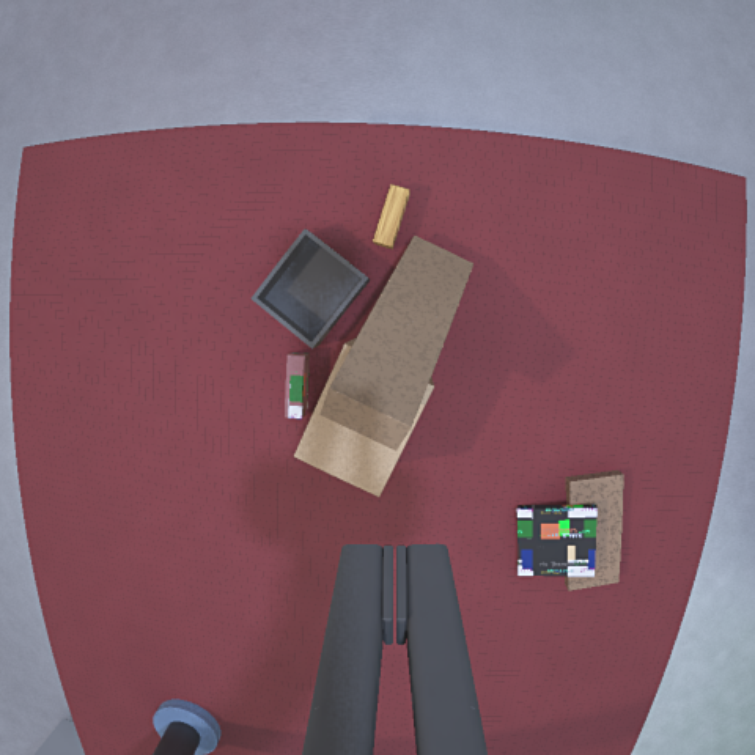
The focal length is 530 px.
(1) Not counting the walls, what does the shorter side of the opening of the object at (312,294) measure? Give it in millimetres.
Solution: 63 mm
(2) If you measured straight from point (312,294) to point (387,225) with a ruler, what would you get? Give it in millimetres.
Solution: 94 mm
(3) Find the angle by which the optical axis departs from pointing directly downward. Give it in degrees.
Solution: 9°
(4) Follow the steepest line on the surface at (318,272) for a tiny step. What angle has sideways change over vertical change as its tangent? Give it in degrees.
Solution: 90°
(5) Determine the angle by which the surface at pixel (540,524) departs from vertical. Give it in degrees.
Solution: 73°
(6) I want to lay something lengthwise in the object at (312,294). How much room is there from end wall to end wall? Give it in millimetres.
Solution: 71 mm
